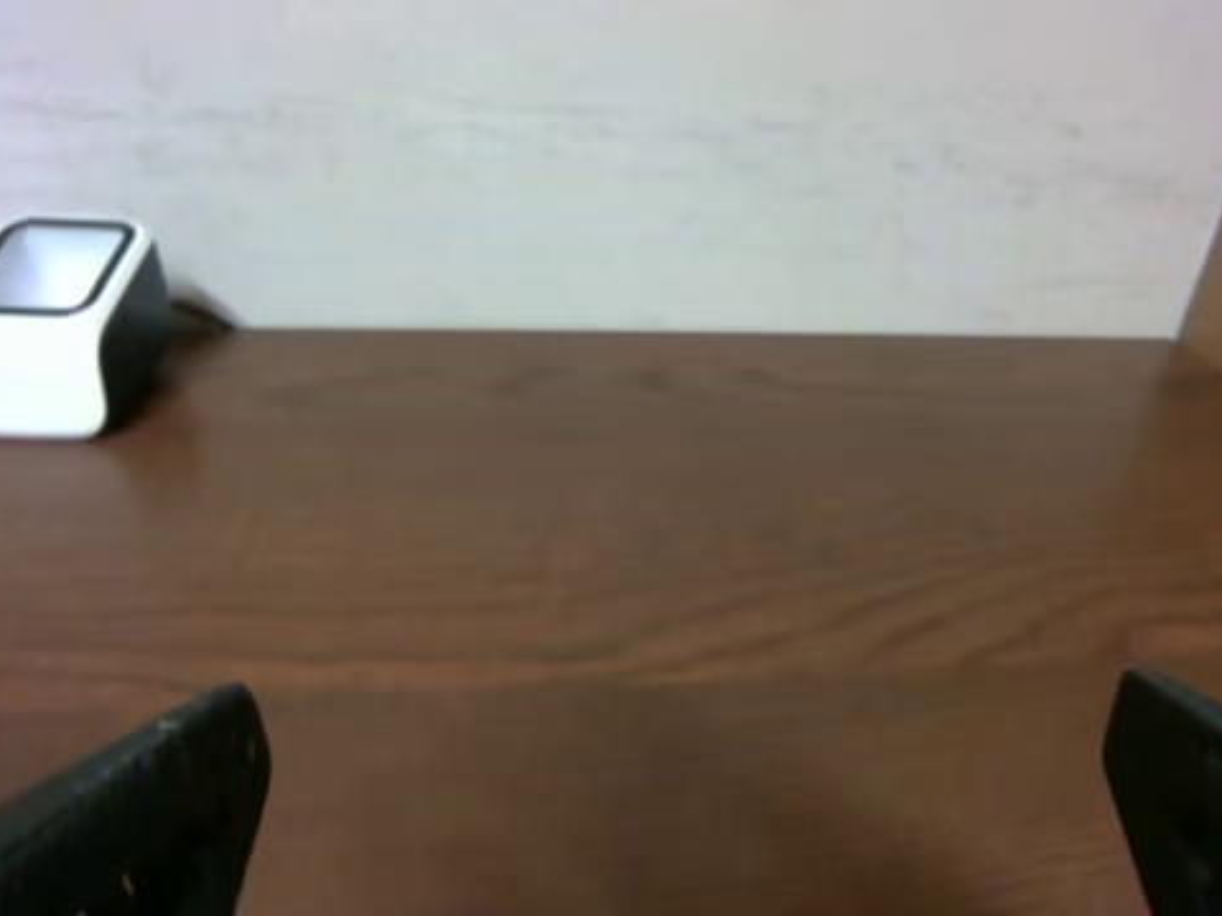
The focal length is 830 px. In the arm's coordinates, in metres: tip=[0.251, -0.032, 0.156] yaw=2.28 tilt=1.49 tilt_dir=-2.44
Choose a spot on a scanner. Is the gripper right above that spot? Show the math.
Scanner: pixel (39, 326)
Spot straight below the gripper: below the image
Error right in the image ≈ -0.309 m
Error up in the image ≈ 0.315 m
Image right, in the arm's axes = (cos(yaw), sin(yaw)) = (cos(2.28), sin(2.28)) = (-0.651, 0.759)
Image up, in the arm's axes = (-sin(yaw), cos(yaw)) = (-0.759, -0.651)
Move = error right × image right + error up × image up = -0.309 × (-0.651, 0.759) + 0.315 × (-0.759, -0.651) = (-0.038, -0.440) m
New position = tip + move = (0.251, -0.032) + (-0.038, -0.440) = (0.213, -0.472) m
Distance to move = √((-0.038)² + (-0.440)²) = 0.442 m
Lined up (within 0.02 m)? 0.442 ≥ 0.02, so no
